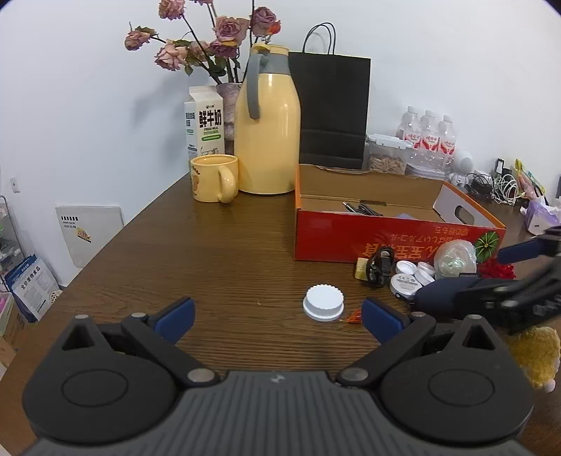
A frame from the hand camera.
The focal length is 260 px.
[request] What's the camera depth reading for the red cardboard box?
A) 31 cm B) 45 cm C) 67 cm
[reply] A)
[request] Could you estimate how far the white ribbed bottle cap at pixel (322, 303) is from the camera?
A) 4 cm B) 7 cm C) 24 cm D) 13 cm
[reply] C)
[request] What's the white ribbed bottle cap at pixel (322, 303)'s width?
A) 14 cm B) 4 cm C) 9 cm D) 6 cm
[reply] B)
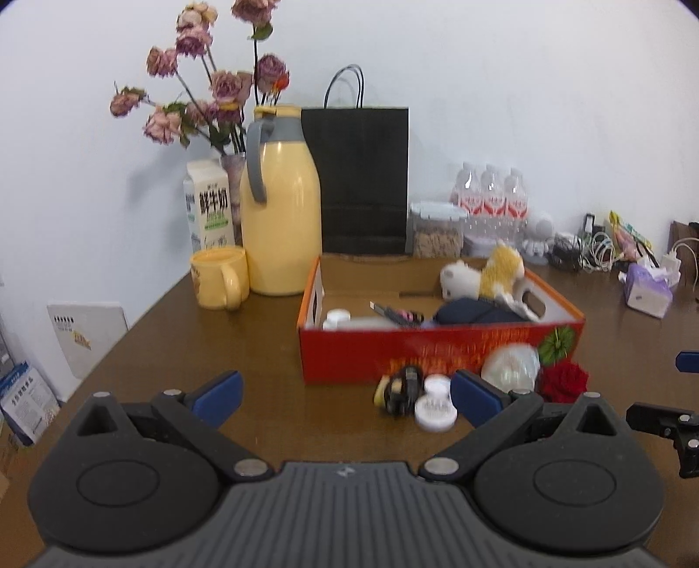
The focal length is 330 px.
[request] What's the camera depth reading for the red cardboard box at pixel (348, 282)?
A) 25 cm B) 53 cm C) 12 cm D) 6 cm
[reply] B)
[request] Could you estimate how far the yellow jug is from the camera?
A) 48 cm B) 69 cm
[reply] A)
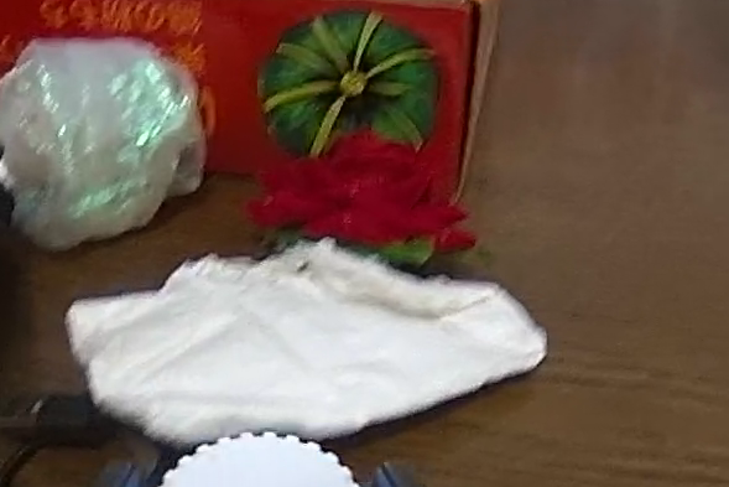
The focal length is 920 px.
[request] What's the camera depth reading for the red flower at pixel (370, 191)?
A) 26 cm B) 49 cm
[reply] A)
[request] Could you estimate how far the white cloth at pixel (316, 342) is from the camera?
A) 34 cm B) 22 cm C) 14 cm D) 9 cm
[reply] B)
